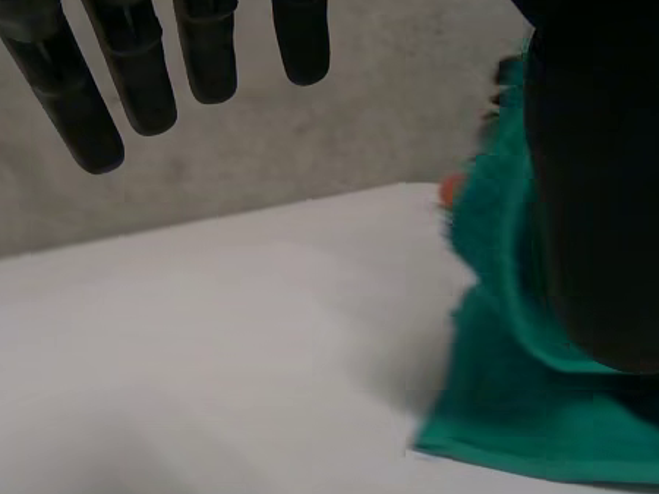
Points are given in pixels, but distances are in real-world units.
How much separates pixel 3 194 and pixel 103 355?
0.34 meters

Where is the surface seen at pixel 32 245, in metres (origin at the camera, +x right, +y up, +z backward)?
(-0.334, 0.002, -0.635)

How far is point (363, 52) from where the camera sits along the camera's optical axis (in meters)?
0.89

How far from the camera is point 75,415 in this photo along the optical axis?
294mm

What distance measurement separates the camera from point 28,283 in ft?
1.71

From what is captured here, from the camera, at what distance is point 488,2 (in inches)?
41.31

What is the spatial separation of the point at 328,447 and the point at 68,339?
22.1 centimetres

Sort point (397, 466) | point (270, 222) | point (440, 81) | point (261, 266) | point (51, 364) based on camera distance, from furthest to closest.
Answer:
point (440, 81)
point (270, 222)
point (261, 266)
point (51, 364)
point (397, 466)

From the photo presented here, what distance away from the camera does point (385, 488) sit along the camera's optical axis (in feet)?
0.77

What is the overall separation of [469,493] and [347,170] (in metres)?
0.72

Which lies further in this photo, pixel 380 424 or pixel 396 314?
pixel 396 314

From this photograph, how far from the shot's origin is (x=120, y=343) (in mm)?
377

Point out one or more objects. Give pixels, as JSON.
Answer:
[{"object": "towel", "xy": [576, 419]}]

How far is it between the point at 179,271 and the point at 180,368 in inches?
7.99

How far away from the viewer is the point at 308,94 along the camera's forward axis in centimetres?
83.7

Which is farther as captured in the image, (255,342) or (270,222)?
(270,222)

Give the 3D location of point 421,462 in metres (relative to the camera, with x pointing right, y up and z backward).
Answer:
(0.041, -0.096, -0.253)

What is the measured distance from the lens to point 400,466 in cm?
25.0
